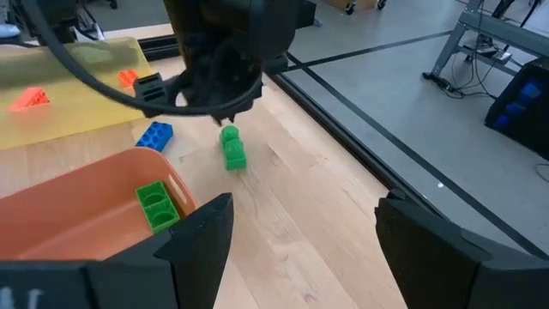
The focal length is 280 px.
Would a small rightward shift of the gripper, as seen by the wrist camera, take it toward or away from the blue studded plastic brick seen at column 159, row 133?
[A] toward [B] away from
B
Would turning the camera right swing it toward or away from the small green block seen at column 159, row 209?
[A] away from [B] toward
A
